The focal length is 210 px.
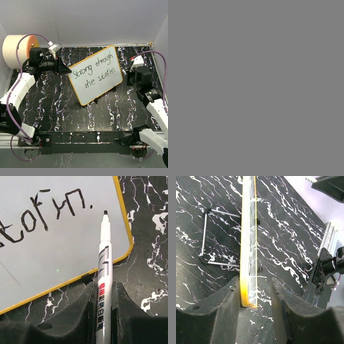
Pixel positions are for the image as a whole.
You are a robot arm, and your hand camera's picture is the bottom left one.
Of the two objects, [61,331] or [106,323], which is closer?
[61,331]

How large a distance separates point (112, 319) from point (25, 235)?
0.185 m

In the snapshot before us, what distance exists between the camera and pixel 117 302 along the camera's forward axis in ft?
0.334

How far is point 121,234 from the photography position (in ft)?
0.965

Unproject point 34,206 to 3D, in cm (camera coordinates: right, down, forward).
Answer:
(-5.3, -5.9, 24.8)

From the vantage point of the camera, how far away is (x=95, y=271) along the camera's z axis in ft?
1.062

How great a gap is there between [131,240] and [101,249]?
0.162 metres

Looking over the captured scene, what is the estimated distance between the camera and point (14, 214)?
249mm

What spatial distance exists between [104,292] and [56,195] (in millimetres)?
151

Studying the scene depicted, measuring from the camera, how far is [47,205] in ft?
0.819

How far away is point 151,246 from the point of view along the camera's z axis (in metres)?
0.356

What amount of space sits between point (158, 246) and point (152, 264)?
0.034 metres

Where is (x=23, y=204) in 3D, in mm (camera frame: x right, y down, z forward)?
(-64, -60, 244)

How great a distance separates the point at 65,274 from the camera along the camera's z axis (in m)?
0.315

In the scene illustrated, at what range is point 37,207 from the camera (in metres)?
0.249

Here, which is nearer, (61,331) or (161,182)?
(61,331)

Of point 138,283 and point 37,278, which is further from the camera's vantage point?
point 138,283
